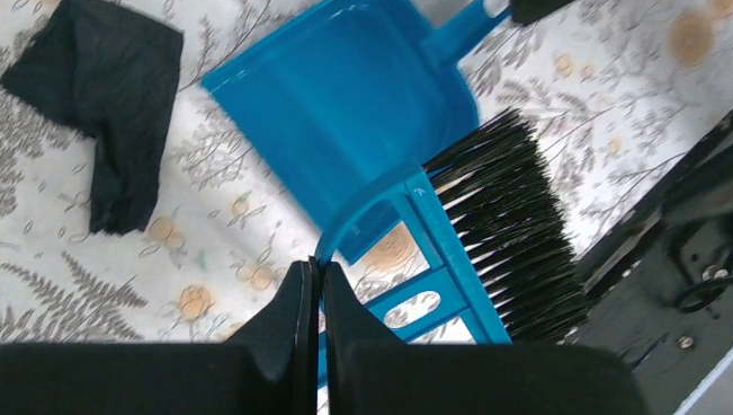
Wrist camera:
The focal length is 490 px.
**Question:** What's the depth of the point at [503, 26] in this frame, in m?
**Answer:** 0.306

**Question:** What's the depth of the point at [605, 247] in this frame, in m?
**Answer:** 0.353

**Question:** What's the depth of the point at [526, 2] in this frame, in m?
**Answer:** 0.169

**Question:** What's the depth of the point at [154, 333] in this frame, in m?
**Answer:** 0.254

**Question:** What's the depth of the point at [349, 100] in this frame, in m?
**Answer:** 0.275

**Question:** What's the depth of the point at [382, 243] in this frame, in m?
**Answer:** 0.294

